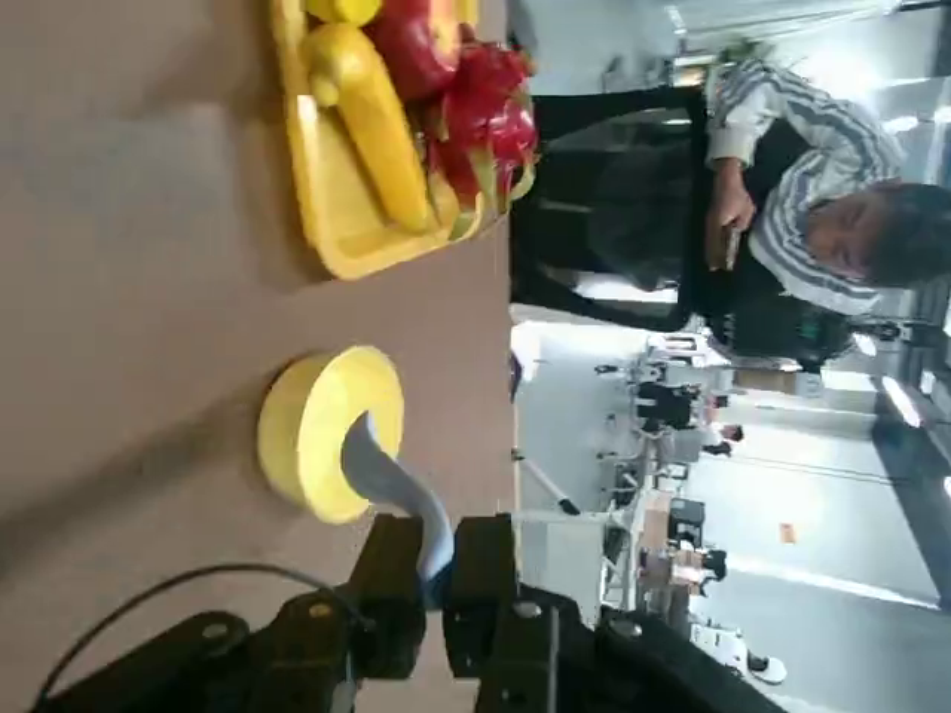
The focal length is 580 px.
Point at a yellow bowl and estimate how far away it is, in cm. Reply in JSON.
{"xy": [291, 444], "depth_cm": 34.3}
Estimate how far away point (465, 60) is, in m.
0.44
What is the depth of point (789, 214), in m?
1.06
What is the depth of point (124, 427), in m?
0.29
